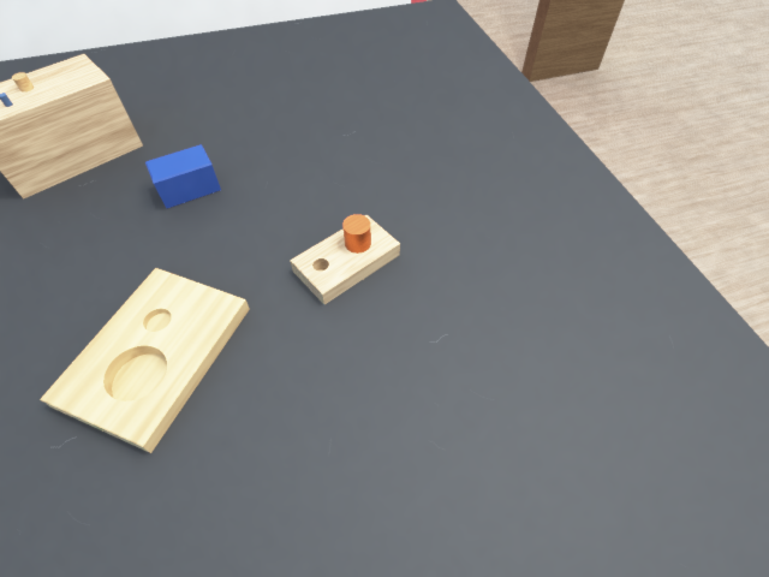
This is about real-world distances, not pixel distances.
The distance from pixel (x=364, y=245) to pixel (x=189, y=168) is 0.136 m.
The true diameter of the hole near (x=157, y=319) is 0.015 m.
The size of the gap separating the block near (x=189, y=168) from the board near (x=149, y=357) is 0.062 m.
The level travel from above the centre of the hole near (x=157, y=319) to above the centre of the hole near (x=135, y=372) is 0.032 m.
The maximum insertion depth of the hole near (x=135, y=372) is 0.009 m.
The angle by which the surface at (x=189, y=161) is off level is 0 deg.
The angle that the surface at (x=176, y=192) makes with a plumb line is 0 deg.
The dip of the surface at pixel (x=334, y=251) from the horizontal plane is 0 deg.
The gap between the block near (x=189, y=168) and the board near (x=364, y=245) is 0.096 m.
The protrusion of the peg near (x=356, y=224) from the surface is 0.017 m.
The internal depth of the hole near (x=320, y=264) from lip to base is 0.010 m.
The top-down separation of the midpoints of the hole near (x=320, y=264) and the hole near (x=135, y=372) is 0.116 m.
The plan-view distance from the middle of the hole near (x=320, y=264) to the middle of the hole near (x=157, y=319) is 0.098 m.
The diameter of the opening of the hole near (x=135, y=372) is 0.032 m.
